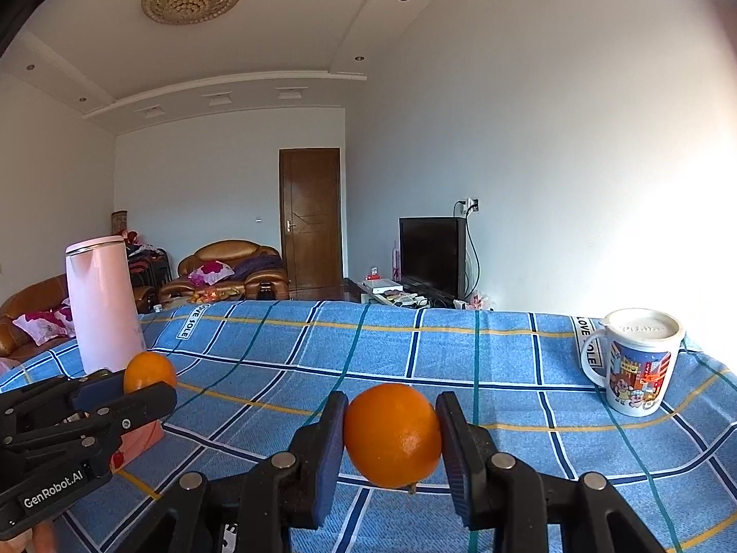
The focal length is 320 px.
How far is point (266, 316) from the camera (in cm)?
46.2
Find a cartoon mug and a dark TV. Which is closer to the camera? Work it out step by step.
Cartoon mug: pixel (640, 341), depth ≈ 22.7 cm
Dark TV: pixel (432, 244), depth ≈ 181.4 cm
Depths: 22.7 < 181.4
Answer: cartoon mug
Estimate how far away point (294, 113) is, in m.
3.673
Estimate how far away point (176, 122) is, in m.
3.018
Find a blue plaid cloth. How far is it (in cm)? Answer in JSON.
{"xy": [350, 346], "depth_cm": 40.6}
